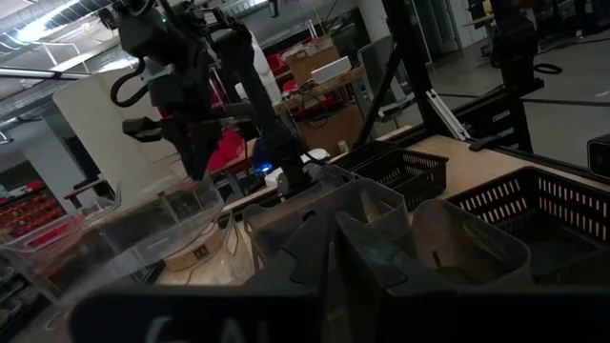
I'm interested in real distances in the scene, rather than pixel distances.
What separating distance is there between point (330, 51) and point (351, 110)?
53.2 cm

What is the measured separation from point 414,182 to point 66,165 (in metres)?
5.421

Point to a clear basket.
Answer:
(143, 224)

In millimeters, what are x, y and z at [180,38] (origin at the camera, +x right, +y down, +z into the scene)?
(-166, -178, 401)

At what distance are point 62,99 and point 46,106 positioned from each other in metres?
5.056

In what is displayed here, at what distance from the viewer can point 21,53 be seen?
387.9cm

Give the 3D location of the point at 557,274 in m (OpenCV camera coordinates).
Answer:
(0.203, 0.082, 0.248)

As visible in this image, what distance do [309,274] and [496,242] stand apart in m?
0.293

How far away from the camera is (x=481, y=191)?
376 mm

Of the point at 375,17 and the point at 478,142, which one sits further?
the point at 375,17

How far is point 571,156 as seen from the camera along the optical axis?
195.0cm

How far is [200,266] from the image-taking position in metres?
0.627

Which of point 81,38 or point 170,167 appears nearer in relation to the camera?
point 170,167

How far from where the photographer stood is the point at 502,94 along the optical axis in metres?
0.796

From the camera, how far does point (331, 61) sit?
8.802 feet

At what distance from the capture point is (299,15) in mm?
4201

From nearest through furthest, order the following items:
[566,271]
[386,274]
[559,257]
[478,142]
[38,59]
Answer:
[386,274] → [566,271] → [559,257] → [478,142] → [38,59]

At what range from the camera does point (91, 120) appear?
600mm
